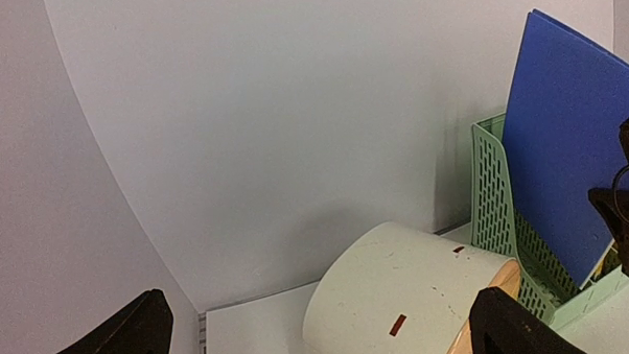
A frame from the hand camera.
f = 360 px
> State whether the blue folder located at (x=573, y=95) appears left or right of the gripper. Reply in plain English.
Measured against the claw, the blue folder located at (x=573, y=95) lies right.
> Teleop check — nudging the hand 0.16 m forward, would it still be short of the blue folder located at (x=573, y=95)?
Yes
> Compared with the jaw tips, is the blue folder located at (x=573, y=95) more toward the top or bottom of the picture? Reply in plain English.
The blue folder located at (x=573, y=95) is closer to the top edge than the jaw tips.
